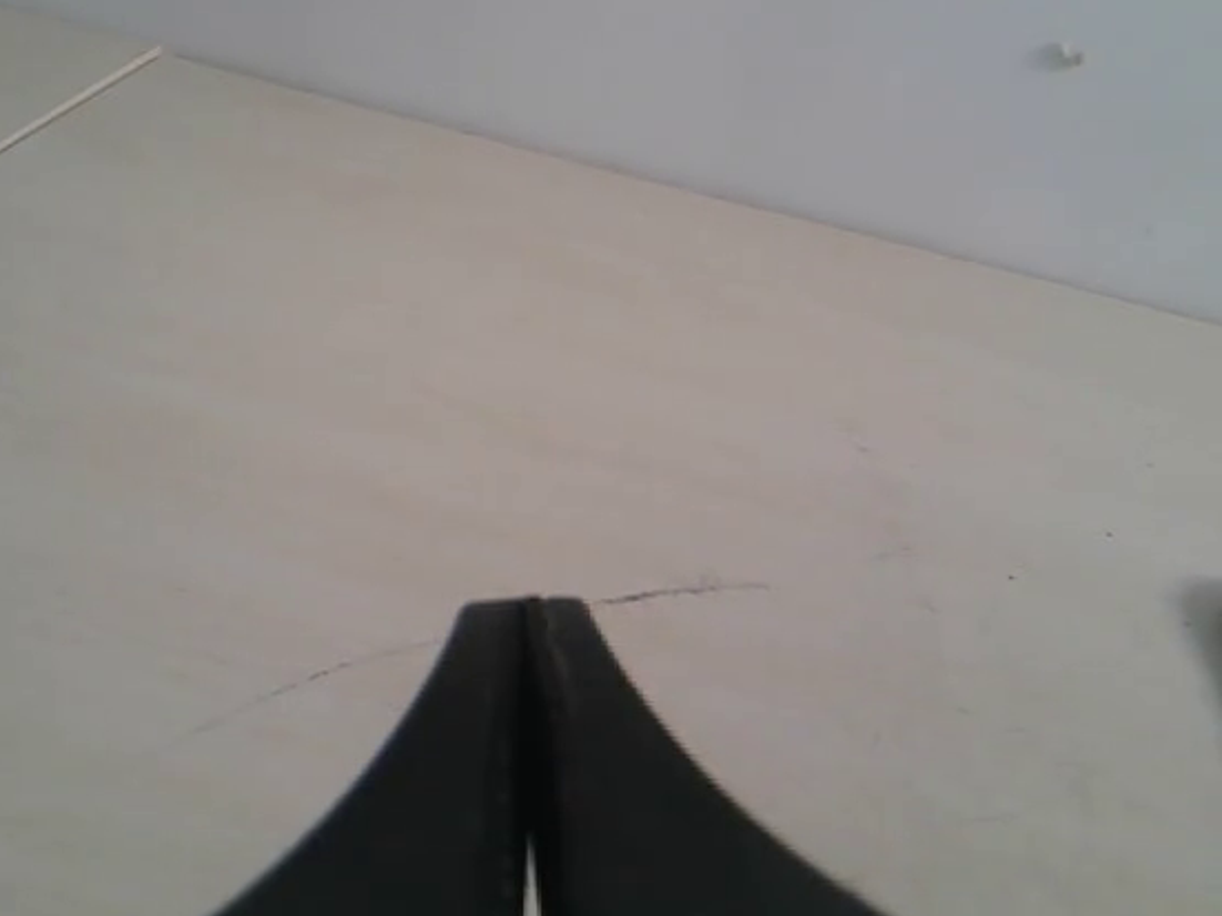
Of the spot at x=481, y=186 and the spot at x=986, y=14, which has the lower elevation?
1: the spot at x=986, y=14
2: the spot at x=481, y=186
2: the spot at x=481, y=186

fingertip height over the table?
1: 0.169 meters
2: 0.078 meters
1: 0.169 meters

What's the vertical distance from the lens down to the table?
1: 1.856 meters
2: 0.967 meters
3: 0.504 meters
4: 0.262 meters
4: 0.262 meters

